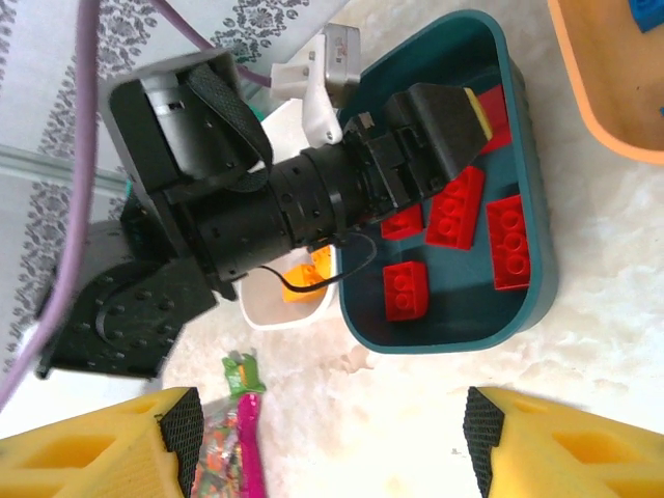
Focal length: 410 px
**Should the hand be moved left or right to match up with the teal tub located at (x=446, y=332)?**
right

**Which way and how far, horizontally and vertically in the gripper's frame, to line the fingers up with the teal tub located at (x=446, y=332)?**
Right 9.3 cm, then down 13.0 cm

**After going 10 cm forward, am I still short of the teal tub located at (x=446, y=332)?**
Yes

